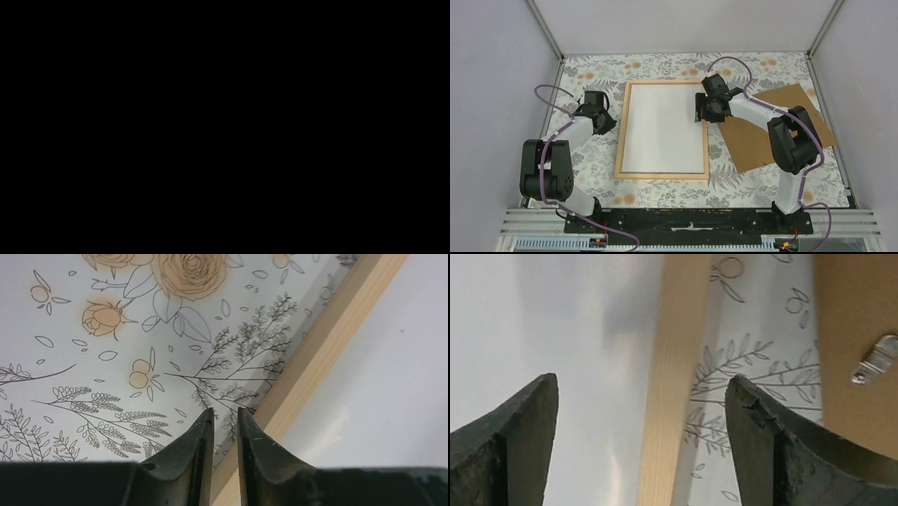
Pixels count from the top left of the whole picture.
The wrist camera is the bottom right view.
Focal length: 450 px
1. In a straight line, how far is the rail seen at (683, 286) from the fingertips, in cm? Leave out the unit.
4.2
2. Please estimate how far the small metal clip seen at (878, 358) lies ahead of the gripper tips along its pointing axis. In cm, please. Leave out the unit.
1.2
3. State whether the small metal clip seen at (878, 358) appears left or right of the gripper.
right
